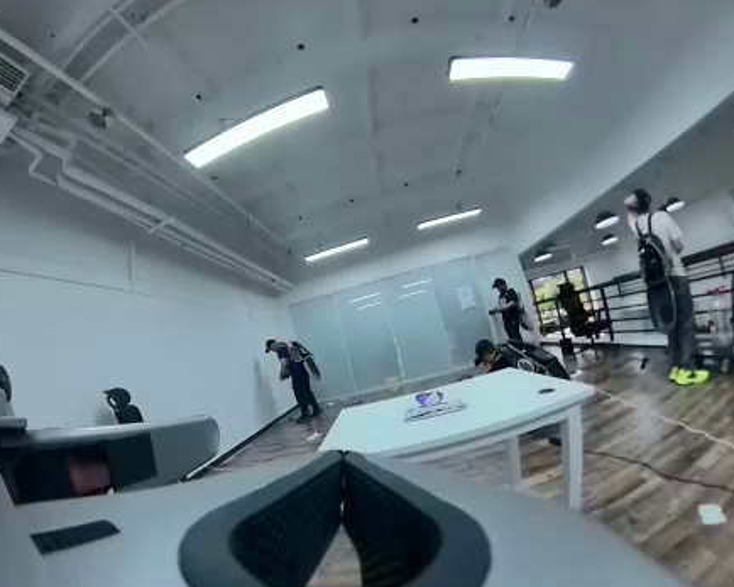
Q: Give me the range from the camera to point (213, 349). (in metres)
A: 3.067 m
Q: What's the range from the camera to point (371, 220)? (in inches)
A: 213.3 in
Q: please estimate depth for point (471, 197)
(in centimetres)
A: 539.7 cm
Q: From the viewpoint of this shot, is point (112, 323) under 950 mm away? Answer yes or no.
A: no
